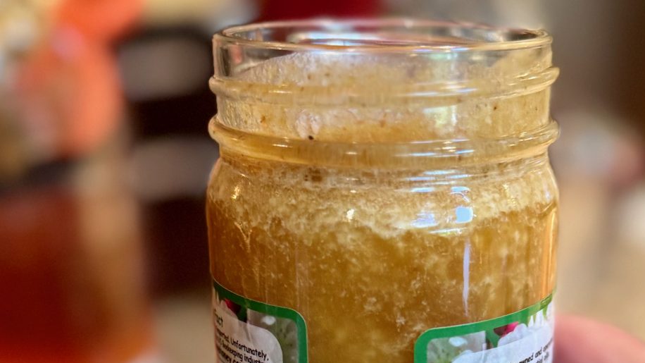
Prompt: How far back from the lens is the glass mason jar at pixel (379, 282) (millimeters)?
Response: 263 millimeters

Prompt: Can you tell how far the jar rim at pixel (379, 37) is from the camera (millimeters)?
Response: 323 millimeters

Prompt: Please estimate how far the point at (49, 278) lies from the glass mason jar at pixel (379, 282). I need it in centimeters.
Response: 20.4 centimeters

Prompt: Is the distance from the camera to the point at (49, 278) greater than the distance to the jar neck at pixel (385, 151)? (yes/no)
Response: Yes

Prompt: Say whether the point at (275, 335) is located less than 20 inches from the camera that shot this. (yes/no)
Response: Yes

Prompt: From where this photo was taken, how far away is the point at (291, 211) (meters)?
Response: 0.265 meters

